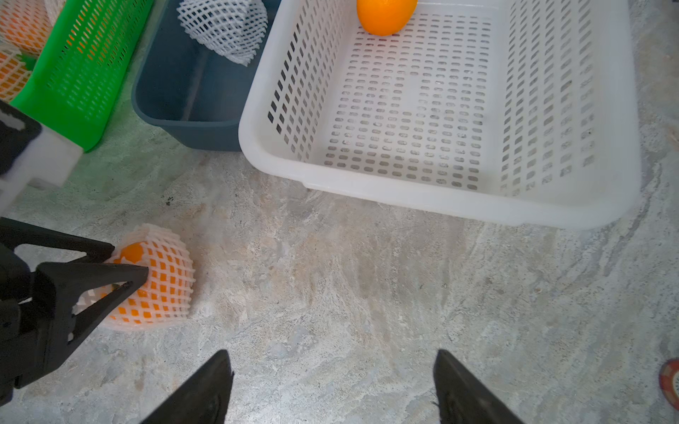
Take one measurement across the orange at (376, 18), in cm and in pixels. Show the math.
Actual span ≈ 6.5 cm
Edge pixels: (358, 18), (410, 18)
Span in the image = 410 - 358 = 52 px
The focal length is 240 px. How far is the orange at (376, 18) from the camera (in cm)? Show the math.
Distance = focal length * actual span / span in the image = 240 * 6.5 / 52 = 30.0 cm
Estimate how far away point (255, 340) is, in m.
0.246
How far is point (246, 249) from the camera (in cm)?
27.3
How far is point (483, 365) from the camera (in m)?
0.216
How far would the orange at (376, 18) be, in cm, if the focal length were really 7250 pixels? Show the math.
Distance = focal length * actual span / span in the image = 7250 * 6.5 / 52 = 906.2 cm
